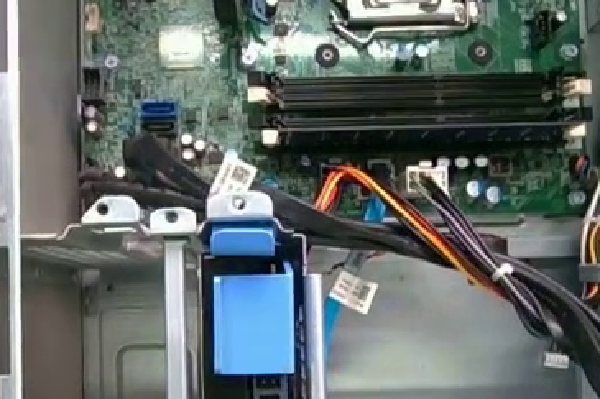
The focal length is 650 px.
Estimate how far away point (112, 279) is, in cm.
32.3
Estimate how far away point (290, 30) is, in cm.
31.6
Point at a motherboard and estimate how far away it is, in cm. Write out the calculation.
Position in the image: (304, 22)
Opposite edges: (83, 45), (581, 45)
Apparent size = 581 - 83 = 498 px
Actual size: about 24.3 cm
Depth = focal length * actual size / apparent size = 650 * 24.3 / 498 = 31.7 cm
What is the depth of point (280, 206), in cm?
24.3
